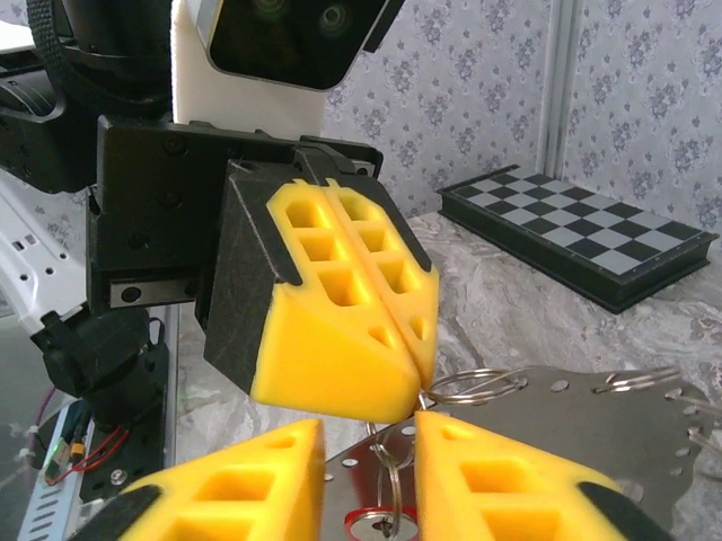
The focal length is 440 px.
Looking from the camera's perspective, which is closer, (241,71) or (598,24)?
(241,71)

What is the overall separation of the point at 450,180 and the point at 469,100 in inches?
5.73

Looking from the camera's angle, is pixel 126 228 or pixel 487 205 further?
pixel 487 205

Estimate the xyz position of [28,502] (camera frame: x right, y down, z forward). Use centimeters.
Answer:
(-30.7, 21.3, 40.2)

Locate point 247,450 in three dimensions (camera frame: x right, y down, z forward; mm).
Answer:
(-20, 31, 76)

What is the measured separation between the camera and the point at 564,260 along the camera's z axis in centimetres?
55.9

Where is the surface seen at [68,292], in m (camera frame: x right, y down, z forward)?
(-0.257, 0.019, 0.381)

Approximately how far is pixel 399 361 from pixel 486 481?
0.100 ft

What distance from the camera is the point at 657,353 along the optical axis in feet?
1.496

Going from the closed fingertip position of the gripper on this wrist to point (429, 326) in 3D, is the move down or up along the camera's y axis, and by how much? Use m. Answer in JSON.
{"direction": "up", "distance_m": 0.022}

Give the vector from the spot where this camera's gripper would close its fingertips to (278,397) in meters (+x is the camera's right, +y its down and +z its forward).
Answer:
(-0.021, -0.005, 0.011)

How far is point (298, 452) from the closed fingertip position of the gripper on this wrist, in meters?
0.023

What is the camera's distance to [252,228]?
0.334 feet

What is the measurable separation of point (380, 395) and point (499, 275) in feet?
1.769

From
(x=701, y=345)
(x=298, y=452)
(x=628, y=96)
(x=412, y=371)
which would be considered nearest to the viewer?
(x=298, y=452)

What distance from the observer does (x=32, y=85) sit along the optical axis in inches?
8.52

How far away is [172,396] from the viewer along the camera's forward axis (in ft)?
1.599

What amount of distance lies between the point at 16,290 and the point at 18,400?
235 millimetres

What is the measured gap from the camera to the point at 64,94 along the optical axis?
19.7cm

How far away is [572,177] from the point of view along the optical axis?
85.4cm

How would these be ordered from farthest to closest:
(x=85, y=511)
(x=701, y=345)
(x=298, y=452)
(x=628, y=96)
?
(x=628, y=96) > (x=701, y=345) > (x=85, y=511) > (x=298, y=452)

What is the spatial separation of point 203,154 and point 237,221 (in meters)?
0.028

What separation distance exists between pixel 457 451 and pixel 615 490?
2.3 centimetres

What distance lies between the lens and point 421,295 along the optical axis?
113 millimetres

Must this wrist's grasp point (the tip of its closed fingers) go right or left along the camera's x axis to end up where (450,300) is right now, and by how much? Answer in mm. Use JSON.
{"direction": "right", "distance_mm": 113}

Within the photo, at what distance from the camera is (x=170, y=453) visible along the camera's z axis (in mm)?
424

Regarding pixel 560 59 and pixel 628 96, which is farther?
pixel 560 59
